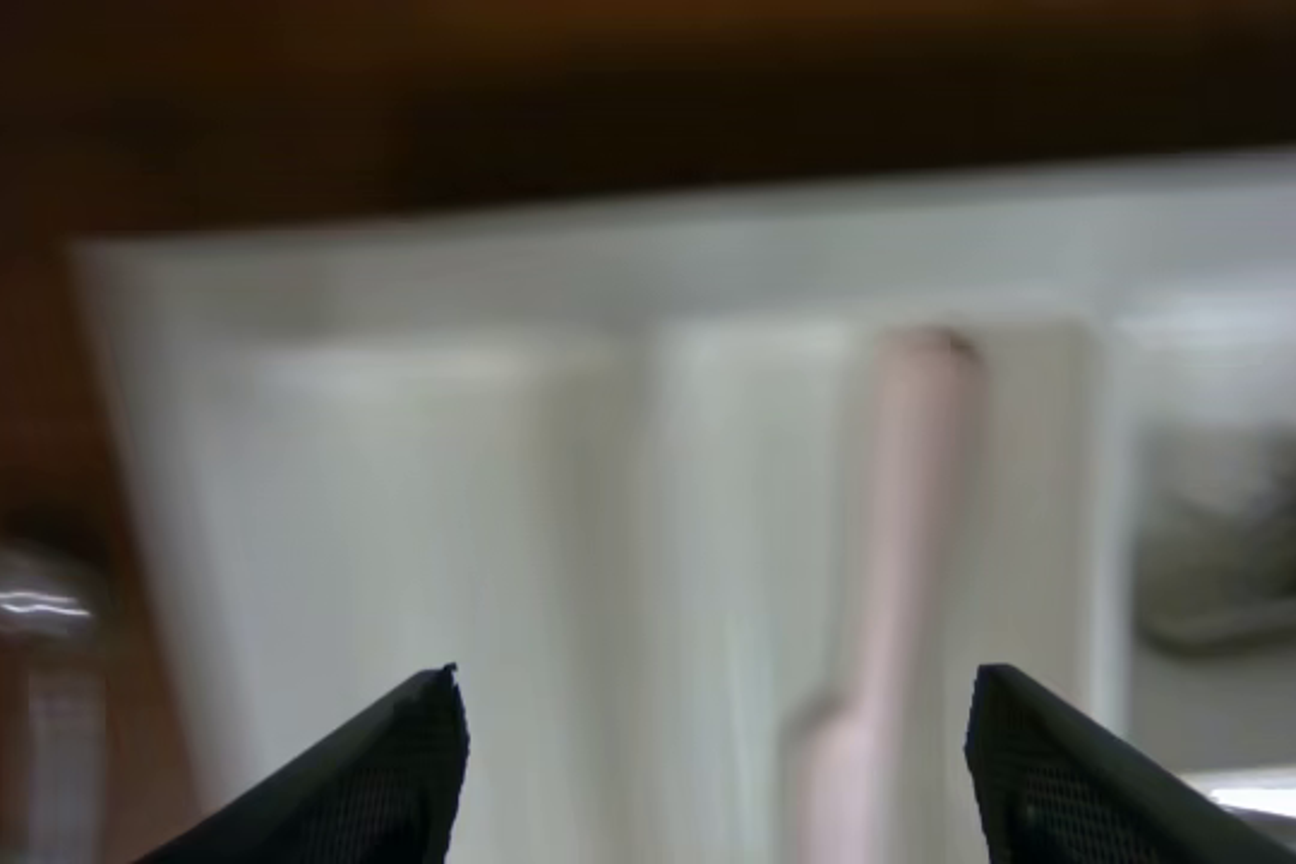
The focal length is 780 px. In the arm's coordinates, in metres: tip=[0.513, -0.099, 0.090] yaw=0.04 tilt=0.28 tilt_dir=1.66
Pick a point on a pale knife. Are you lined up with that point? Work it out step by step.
Pale knife: pixel (901, 553)
Spot straight below the gripper: (724, 505)
Error right in the picture ≈ 0.044 m
Error up in the picture ≈ -0.011 m
Picture right, in the arm's axes = (cos(yaw), sin(yaw)) = (cos(0.04), sin(0.04)) = (0.999, 0.040)
Picture up, in the arm's axes = (-sin(yaw), cos(yaw)) = (-0.040, 0.999)
Move = error right × picture right + error up × picture up = 0.044 × (0.999, 0.040) + (-0.011) × (-0.040, 0.999) = (0.044, -0.009) m
Target = tip + move = (0.513, -0.099) + (0.044, -0.009) = (0.557, -0.108) m
Length of the move = √(0.044² + (-0.009)²) = 0.045 m
Lined up (within 0.02 m)? 0.045 ≥ 0.02, so no
